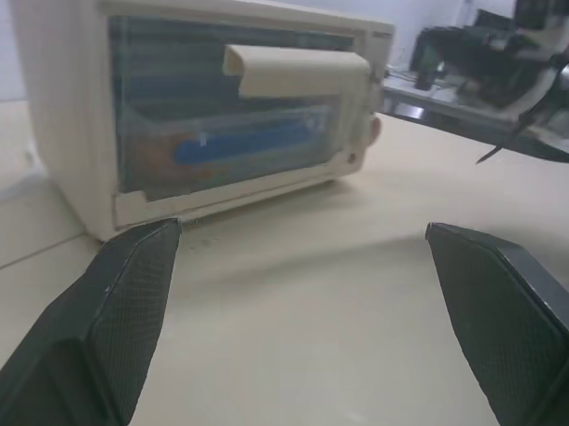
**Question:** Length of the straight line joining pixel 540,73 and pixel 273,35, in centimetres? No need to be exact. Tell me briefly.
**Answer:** The distance from pixel 540,73 to pixel 273,35 is 21 cm.

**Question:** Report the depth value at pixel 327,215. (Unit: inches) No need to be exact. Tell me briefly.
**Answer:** Pixel 327,215 is at a depth of 15 in.

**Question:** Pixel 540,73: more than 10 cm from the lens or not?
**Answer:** Yes

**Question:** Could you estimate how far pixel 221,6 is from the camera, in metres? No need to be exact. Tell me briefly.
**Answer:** Measured from the camera, pixel 221,6 is 0.23 m away.

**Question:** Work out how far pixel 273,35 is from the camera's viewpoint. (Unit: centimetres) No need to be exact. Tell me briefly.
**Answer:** The depth of pixel 273,35 is 28 cm.

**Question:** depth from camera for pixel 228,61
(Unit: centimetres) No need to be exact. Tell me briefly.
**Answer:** The z-distance from the camera to pixel 228,61 is 26 cm.

